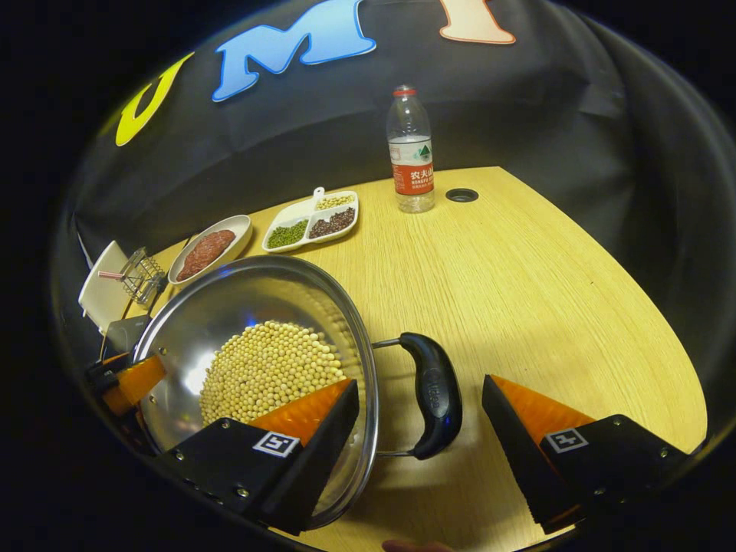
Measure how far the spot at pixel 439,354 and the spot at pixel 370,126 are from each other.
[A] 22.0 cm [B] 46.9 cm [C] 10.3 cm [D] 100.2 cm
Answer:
B
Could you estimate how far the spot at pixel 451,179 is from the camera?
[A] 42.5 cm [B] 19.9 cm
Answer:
A
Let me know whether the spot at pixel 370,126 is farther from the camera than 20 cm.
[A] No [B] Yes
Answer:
B
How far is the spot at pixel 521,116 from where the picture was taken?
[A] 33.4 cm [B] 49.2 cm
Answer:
A
